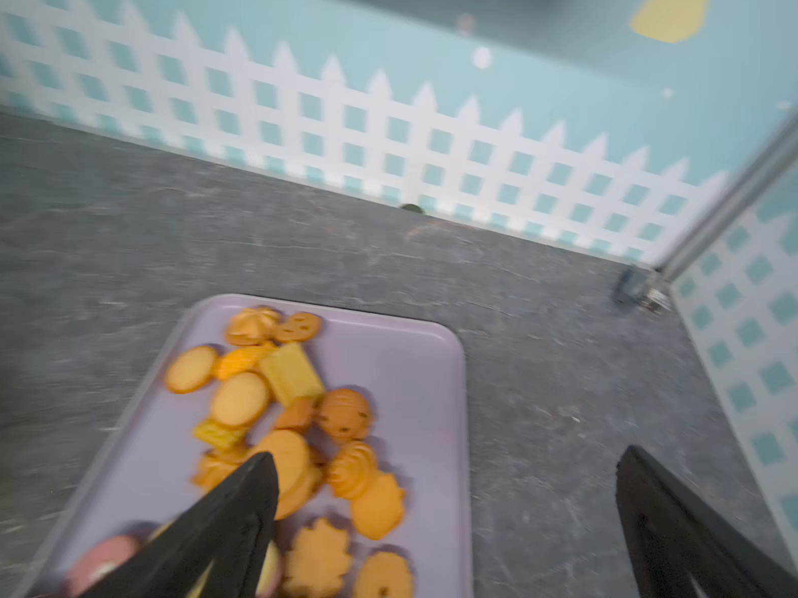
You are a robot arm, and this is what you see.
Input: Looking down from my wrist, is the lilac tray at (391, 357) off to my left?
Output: Yes.
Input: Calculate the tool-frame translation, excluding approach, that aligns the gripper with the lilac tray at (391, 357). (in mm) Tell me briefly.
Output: Move the gripper 55mm left and 132mm down.
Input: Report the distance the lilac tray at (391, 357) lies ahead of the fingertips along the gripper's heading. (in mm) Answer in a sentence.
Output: Counting only the direction the gripper points, the lilac tray at (391, 357) is ahead of the jaw tips by 222mm.
